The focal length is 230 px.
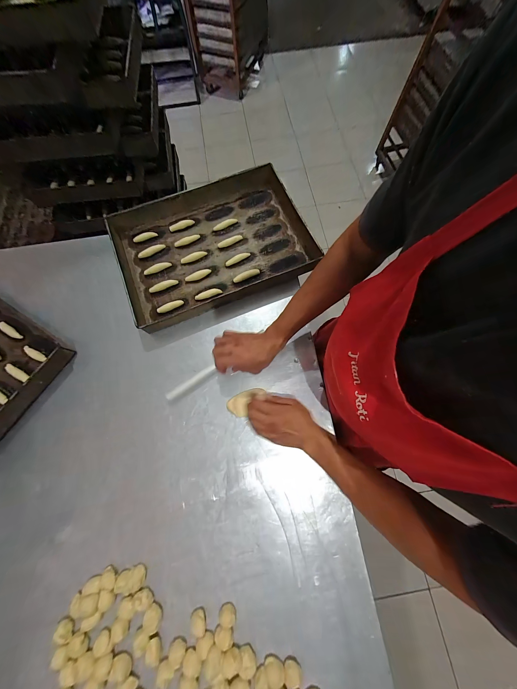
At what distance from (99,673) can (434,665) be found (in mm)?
1747

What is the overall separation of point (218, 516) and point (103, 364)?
0.449 m

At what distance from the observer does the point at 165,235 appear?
0.676m

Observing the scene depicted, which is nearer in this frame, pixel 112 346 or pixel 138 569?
pixel 138 569

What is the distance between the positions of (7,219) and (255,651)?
1.704 m

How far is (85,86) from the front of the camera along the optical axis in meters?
0.641

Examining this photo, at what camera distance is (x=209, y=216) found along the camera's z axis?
701 millimetres

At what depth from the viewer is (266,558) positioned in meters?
0.461

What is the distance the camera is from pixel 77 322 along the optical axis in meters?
0.603

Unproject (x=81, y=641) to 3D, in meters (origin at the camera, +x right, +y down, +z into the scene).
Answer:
(-0.331, 0.557, 0.428)

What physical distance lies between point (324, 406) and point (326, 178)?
2.364 feet

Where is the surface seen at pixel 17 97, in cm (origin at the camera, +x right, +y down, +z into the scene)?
(-56.1, -57.5, 53.2)

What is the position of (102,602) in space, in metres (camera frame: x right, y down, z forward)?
(-0.300, 0.494, 0.438)

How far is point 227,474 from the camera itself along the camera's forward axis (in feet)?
1.666

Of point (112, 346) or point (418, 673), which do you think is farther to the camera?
point (418, 673)

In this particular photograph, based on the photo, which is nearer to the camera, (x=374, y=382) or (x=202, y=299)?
(x=374, y=382)

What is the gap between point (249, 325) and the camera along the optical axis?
0.594 meters

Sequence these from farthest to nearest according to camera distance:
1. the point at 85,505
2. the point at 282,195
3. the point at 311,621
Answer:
the point at 282,195 > the point at 85,505 > the point at 311,621

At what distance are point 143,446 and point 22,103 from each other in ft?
2.818

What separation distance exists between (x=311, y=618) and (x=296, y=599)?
4.0 cm

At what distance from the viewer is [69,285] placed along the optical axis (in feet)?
2.040

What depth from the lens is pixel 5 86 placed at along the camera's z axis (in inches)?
20.14

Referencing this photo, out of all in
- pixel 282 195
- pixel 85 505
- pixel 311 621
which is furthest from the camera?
pixel 282 195
